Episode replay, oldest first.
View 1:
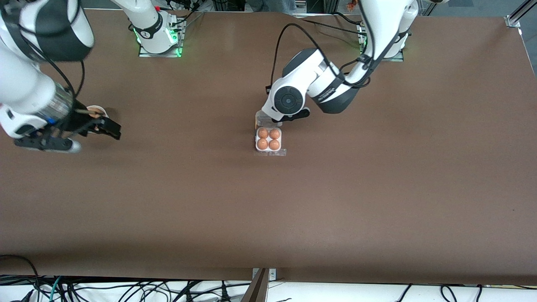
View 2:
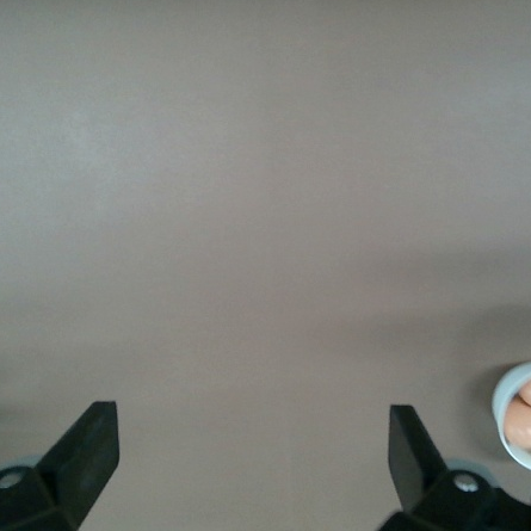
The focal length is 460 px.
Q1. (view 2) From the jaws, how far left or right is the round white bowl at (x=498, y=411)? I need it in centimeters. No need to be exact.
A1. 24 cm right.

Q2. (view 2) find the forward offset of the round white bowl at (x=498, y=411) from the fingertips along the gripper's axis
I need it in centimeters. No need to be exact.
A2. Around 31 cm.

